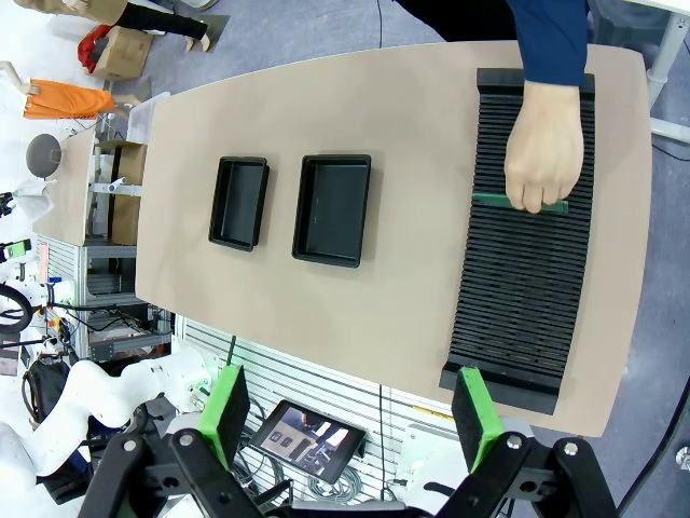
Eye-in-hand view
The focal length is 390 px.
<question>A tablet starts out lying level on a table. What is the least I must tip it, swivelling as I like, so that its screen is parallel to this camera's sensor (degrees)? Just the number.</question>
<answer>30</answer>
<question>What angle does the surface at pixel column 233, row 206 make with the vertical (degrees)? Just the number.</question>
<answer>88</answer>
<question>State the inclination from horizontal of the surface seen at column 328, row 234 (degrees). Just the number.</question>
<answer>0</answer>
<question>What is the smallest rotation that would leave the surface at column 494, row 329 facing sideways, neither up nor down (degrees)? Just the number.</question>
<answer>89</answer>
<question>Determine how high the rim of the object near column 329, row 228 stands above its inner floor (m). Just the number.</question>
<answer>0.030</answer>
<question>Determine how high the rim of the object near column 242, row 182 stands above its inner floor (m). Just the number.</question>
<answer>0.027</answer>
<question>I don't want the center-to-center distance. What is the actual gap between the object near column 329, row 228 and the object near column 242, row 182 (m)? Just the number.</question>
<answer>0.088</answer>
